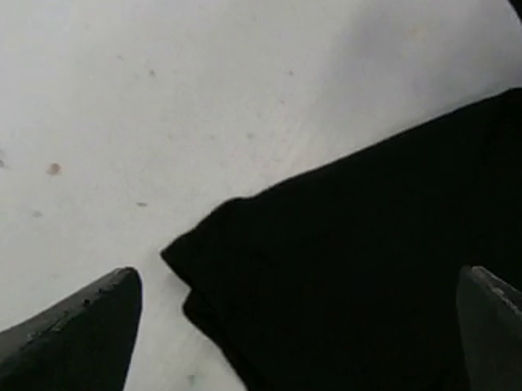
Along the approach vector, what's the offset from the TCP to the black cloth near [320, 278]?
82 mm
